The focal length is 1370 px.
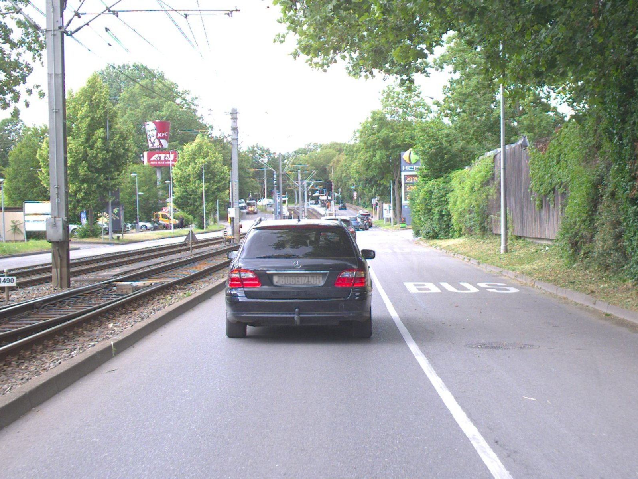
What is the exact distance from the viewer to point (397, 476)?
26.8 ft

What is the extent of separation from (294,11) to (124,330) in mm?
6251

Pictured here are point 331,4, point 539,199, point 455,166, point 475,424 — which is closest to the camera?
point 475,424

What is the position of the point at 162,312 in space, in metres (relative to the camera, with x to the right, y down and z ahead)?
(-2.30, 1.07, 20.16)

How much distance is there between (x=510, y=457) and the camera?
8.73 m

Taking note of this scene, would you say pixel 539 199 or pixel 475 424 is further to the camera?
pixel 539 199

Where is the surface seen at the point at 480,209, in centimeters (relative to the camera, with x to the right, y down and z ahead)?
(676, -124, 5729)

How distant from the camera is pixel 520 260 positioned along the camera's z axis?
1499 inches

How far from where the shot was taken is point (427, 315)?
2130 centimetres

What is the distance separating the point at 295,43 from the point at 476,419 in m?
15.6

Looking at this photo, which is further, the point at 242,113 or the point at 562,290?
the point at 242,113

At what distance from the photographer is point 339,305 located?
1534 cm

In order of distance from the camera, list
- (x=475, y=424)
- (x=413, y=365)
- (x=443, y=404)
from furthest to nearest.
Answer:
(x=413, y=365) > (x=443, y=404) > (x=475, y=424)

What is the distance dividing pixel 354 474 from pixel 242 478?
671 millimetres

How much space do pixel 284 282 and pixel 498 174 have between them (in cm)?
3854

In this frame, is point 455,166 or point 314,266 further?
point 455,166

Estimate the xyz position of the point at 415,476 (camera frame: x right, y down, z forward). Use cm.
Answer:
(58, 140, 816)

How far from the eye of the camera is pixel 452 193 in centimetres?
6936

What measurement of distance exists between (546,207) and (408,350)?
2690 centimetres

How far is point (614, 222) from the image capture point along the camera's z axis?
2633cm

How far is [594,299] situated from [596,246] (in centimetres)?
615

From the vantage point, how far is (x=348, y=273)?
15.4 metres

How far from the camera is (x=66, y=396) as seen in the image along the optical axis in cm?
1142
